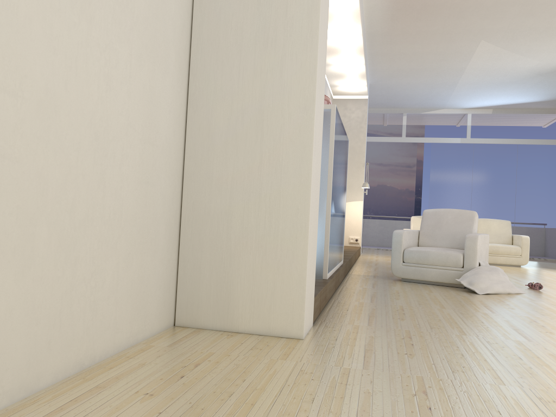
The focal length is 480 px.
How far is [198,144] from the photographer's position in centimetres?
266

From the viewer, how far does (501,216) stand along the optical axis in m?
11.6

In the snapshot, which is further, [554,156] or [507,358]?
[554,156]

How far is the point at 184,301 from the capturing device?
2.64m

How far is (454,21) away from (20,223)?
6.90 metres

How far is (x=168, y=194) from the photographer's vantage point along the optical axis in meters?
2.50

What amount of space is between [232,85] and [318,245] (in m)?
1.65

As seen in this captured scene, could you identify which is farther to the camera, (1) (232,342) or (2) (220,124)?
(2) (220,124)

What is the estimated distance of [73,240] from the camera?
1747 millimetres

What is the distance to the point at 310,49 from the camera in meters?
2.54

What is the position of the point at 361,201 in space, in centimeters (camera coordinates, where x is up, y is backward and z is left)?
(14, -975, -169)

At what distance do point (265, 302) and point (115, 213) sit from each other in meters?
0.94

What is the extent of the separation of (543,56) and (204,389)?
28.0 ft

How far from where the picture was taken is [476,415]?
160 cm

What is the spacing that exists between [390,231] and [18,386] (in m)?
12.3

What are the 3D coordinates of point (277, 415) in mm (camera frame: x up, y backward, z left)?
(-650, -1514, 1)

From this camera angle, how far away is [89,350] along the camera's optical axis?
1878mm

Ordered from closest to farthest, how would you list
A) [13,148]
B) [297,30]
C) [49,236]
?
[13,148] < [49,236] < [297,30]

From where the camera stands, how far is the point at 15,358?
1494 millimetres

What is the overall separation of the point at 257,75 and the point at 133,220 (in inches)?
40.8

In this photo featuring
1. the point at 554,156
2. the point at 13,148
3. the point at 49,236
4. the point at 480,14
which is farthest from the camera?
the point at 554,156

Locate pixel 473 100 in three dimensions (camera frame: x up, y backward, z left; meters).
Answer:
(2.47, -10.99, -4.47)
